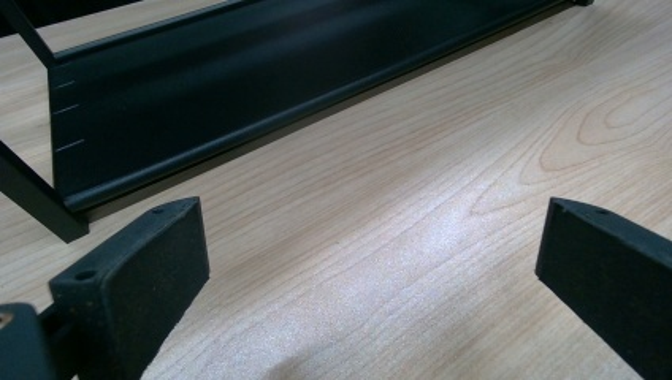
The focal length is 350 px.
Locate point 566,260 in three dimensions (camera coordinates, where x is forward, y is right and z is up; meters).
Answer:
(0.083, 0.056, -0.017)

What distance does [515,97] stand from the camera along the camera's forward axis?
0.842 ft

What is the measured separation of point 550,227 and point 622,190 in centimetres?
14.7

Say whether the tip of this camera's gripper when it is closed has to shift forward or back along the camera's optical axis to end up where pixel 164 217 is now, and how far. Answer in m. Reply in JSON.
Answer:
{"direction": "back", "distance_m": 0.034}

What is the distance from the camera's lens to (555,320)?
0.146 metres

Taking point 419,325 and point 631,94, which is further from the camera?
point 631,94

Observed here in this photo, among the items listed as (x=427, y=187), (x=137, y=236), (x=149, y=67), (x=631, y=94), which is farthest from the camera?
(x=149, y=67)

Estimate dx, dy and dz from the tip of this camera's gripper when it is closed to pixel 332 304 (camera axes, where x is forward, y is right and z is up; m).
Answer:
(0.045, -0.011, -0.045)

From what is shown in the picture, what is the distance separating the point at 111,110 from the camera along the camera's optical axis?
260 mm

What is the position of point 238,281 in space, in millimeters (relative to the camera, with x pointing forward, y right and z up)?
(169, -48, -45)

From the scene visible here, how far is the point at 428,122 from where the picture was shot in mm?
243

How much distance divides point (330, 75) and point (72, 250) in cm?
20.3

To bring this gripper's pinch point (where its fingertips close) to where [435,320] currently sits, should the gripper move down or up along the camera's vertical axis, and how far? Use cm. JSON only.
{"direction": "down", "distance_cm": 4.9}

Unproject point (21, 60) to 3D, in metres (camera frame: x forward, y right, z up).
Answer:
(0.362, -0.333, 0.137)

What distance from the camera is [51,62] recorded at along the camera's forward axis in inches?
12.78

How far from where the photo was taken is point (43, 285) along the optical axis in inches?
6.78

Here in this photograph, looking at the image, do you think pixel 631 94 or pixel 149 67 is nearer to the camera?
pixel 631 94

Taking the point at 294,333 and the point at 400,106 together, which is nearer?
the point at 294,333

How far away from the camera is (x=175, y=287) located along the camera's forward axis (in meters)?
0.078

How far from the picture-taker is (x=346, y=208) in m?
0.196

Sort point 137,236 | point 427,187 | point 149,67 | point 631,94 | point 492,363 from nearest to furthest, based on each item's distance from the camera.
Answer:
point 137,236 → point 492,363 → point 427,187 → point 631,94 → point 149,67

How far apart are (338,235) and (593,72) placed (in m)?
0.254

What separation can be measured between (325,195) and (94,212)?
139mm

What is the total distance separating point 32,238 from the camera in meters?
0.193

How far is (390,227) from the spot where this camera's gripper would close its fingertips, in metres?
0.075

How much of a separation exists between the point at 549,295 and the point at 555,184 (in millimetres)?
74

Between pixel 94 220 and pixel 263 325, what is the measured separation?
0.413 feet
